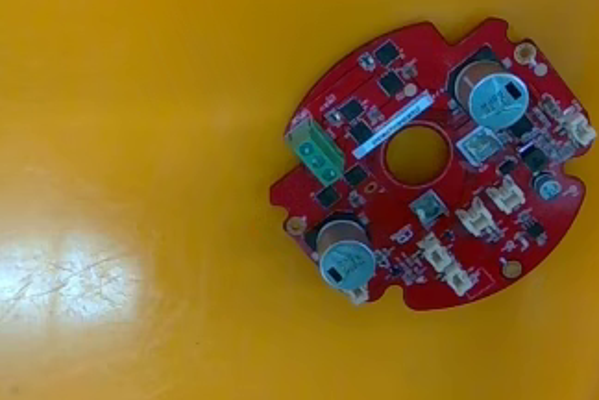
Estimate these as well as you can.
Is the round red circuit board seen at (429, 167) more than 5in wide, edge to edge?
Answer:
no
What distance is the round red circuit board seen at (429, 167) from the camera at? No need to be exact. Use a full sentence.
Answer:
The round red circuit board seen at (429, 167) appears at a camera distance of 9in.
